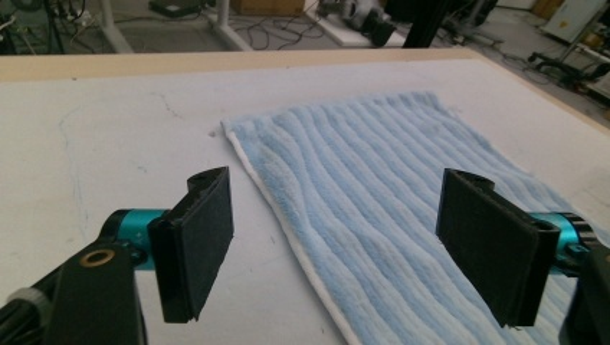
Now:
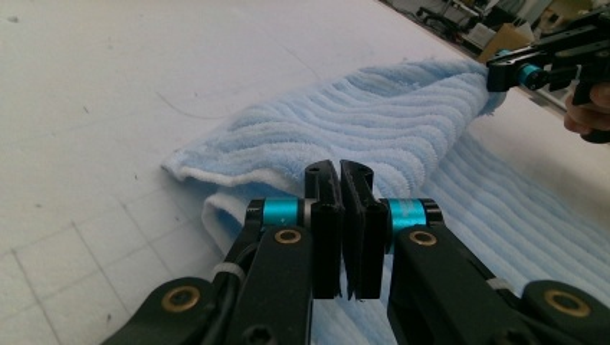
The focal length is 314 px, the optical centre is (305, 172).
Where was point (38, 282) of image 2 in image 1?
out of view
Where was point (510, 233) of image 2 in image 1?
out of view
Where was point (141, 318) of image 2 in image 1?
on the gripper
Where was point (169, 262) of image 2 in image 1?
out of view
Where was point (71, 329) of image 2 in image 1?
out of view
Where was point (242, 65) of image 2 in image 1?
[395, 175]
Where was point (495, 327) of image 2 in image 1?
on the gripper
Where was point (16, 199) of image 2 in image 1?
out of view
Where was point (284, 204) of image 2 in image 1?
moved
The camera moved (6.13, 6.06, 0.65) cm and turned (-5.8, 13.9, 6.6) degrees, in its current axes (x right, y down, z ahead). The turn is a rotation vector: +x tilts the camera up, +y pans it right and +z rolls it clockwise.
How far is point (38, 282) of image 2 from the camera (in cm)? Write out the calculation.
Same point in image 1: out of view, so can't triangulate
Estimated depth ≈ 11.3 cm
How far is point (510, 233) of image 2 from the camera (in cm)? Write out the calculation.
Same point in image 1: out of view, so can't triangulate
Estimated depth ≈ 22.2 cm
